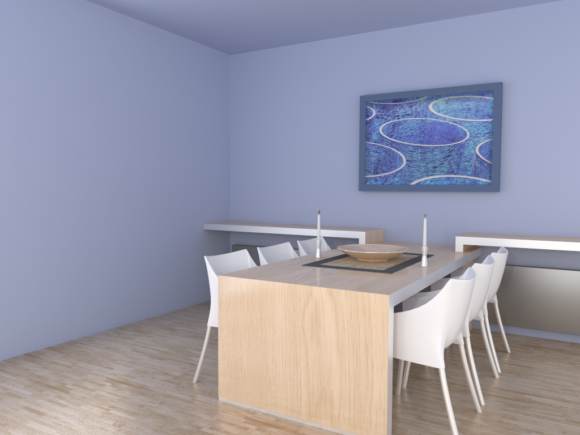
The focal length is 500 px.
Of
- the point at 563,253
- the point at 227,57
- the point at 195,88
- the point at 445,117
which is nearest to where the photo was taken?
the point at 563,253

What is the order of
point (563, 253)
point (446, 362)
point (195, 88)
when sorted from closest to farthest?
point (446, 362)
point (563, 253)
point (195, 88)

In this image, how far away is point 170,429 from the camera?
98.9 inches

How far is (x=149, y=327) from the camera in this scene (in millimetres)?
4377

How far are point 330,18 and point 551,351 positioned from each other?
10.6ft

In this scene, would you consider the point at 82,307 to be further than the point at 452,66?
No

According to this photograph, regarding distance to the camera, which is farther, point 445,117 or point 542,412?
point 445,117

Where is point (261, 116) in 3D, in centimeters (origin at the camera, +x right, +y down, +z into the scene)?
(-31, -109, 542)

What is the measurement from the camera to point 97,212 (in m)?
4.15

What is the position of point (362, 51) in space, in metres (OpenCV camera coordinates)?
(0.69, -1.58, 4.80)

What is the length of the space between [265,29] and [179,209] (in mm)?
1911

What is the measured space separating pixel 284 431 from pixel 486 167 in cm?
282

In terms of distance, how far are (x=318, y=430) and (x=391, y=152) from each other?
2802mm

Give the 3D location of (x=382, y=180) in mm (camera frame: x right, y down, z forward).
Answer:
(859, -346, 4686)

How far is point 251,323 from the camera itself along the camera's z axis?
2.72m

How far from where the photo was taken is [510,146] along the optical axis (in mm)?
4177

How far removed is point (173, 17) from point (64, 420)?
331cm

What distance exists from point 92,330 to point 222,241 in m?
1.83

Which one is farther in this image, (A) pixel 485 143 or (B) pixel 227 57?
(B) pixel 227 57

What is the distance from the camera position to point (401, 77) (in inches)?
182

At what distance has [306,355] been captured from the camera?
2556 millimetres

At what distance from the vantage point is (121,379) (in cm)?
317

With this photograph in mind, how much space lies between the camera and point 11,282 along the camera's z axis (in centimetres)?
355
